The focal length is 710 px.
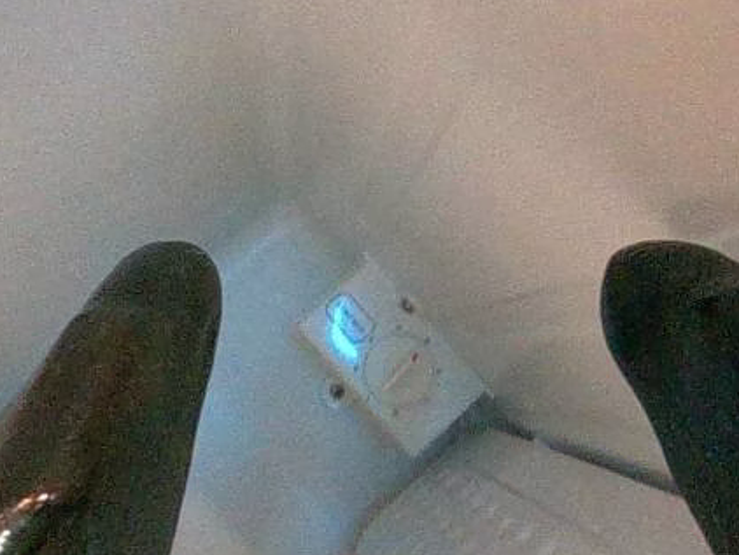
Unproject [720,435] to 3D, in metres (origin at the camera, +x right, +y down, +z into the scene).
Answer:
(0.037, 0.016, 0.076)

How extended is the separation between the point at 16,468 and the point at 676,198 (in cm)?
9.4

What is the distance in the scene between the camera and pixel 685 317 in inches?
3.20

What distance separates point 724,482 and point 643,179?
5.0cm

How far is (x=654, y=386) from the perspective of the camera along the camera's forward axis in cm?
9.1

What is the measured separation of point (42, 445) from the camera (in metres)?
0.059

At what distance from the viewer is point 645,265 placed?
9.1 cm

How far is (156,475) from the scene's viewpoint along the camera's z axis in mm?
71

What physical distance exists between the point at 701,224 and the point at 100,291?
86 mm

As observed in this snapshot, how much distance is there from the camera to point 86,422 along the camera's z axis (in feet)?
0.201

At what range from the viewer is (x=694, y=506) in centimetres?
8.6

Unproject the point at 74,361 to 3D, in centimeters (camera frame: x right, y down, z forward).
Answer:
(-2.8, 0.8, 6.6)

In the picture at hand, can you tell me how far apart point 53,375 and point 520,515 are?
206 millimetres

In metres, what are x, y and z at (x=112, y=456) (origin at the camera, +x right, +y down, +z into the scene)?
(-0.022, 0.015, 0.062)

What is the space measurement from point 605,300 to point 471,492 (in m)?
0.224

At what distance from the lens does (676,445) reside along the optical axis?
0.288 ft

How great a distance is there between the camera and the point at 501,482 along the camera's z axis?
285 millimetres
